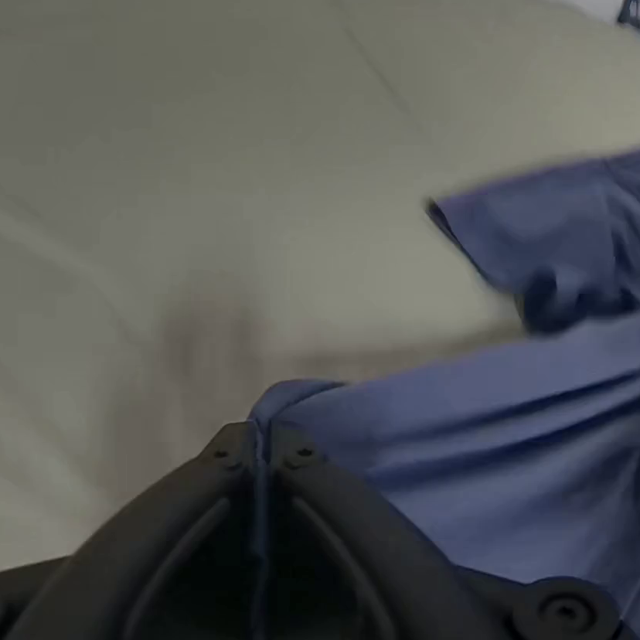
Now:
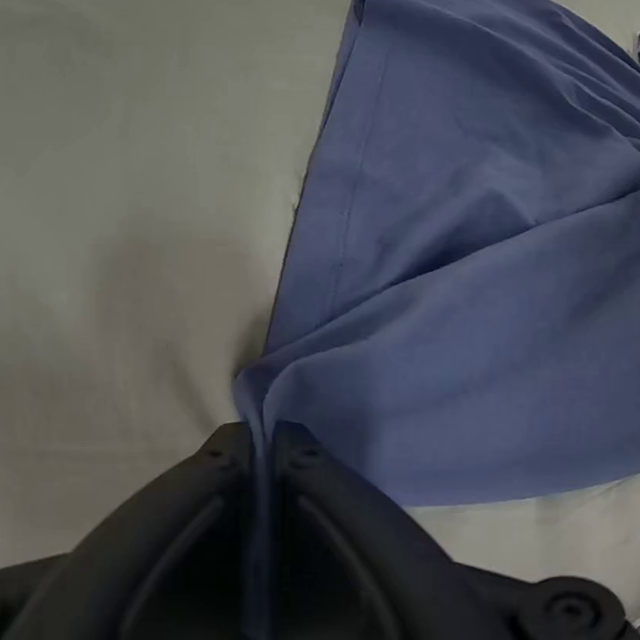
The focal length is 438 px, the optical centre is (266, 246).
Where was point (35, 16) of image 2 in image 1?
[73, 270]
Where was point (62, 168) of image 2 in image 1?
[120, 474]
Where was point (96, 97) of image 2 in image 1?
[141, 394]
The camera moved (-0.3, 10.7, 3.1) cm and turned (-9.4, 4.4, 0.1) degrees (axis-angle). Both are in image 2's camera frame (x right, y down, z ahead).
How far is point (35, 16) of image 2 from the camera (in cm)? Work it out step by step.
In image 1: (73, 270)
Lens distortion: too large to triangulate
Depth ≈ 20.7 cm
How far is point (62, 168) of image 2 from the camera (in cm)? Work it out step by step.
In image 1: (120, 474)
Lens distortion: too large to triangulate
Depth ≈ 15.8 cm
